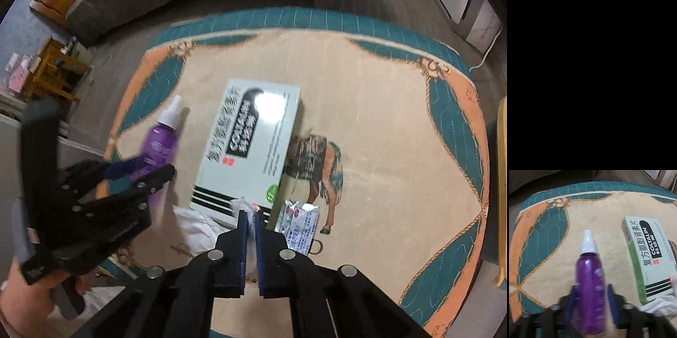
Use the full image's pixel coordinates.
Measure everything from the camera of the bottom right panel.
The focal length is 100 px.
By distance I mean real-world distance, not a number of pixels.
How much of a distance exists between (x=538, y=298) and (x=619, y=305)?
0.344 feet

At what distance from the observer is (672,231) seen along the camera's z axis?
16.5 centimetres

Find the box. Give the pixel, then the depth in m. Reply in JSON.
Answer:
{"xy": [650, 259], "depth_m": 0.119}

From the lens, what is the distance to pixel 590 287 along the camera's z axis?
0.327 feet

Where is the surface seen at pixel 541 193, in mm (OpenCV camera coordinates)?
(-119, -144, 185)

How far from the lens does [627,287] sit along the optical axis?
12.4 centimetres

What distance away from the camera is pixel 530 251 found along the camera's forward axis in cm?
13.9

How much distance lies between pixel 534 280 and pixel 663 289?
177 mm

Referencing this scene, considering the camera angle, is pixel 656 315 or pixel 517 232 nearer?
pixel 656 315

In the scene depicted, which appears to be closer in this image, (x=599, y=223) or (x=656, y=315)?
(x=656, y=315)

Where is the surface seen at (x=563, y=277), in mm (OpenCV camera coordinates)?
(-40, 30, 128)

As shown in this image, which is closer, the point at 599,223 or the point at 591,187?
the point at 599,223

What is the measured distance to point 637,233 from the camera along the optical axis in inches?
5.24

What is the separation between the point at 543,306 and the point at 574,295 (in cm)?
5.6

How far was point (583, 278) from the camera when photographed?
105 millimetres

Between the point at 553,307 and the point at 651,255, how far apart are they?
5.12 inches

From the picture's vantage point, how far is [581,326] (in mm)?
85

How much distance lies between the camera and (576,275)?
113mm
